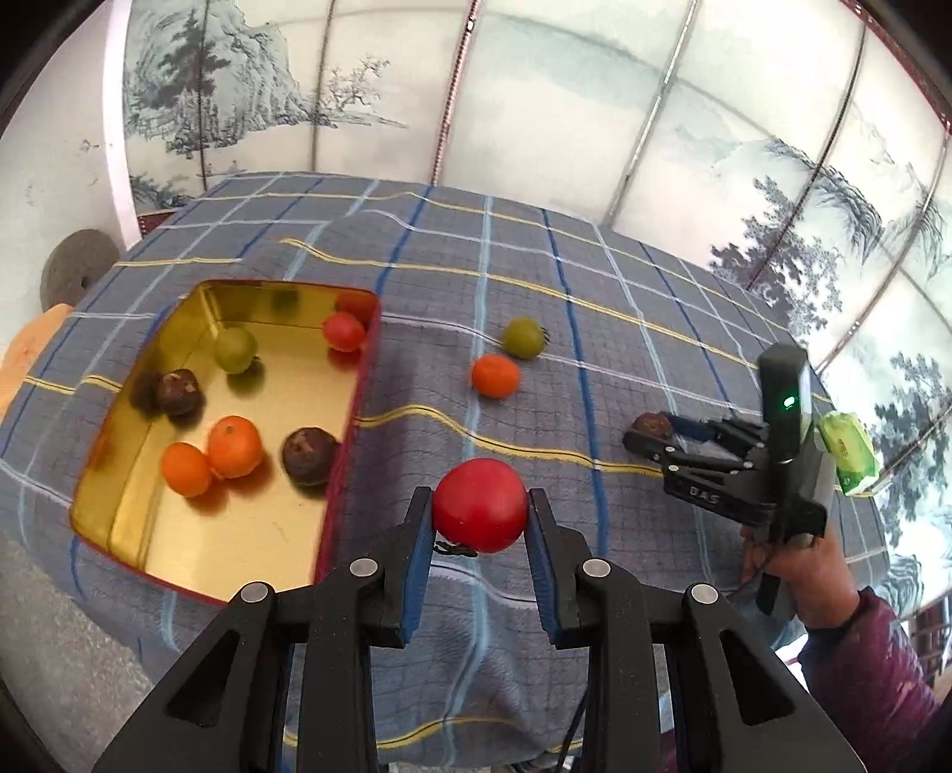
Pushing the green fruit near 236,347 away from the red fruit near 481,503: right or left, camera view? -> Left
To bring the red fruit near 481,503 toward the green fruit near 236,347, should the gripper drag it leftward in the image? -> Yes
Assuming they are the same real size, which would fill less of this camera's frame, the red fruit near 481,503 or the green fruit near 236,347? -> The green fruit
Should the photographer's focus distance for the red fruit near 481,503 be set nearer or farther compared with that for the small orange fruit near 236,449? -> Nearer
